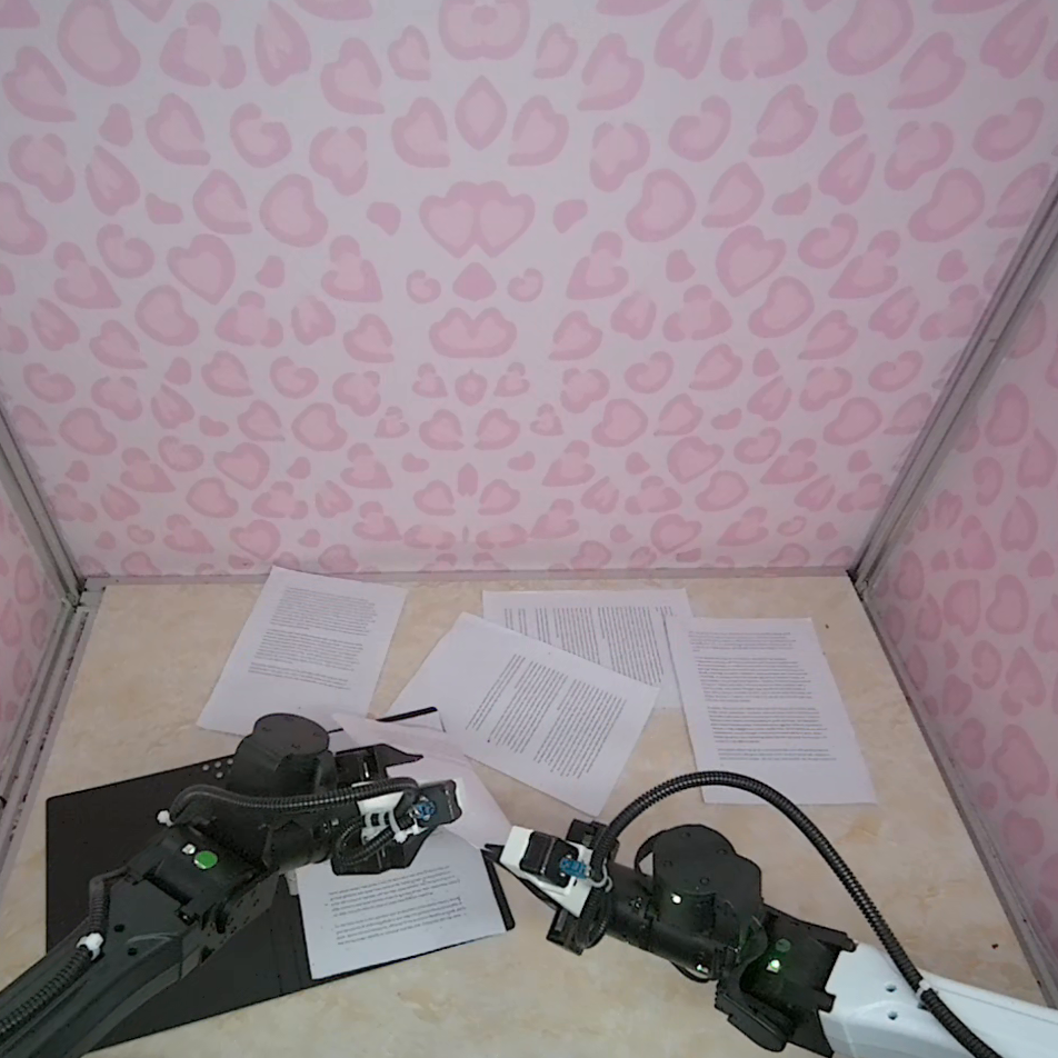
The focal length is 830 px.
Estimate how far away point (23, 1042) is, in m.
0.450
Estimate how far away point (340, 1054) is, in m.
0.822
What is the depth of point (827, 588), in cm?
123.7
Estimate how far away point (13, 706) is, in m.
1.131
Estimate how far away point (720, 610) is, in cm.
120.0
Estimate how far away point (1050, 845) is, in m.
0.932
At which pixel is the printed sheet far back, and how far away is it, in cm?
(649, 627), 117.5 cm
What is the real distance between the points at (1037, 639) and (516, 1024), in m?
0.727
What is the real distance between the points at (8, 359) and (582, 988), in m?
0.972
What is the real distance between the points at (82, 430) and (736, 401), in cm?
83.9
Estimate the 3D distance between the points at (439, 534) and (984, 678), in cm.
72.9
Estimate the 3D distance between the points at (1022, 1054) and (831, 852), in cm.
14.6
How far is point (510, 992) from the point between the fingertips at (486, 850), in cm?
21.9
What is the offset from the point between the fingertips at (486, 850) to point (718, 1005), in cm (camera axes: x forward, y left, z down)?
-12.6, -16.0, 8.2
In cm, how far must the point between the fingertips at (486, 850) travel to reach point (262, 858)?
22.1
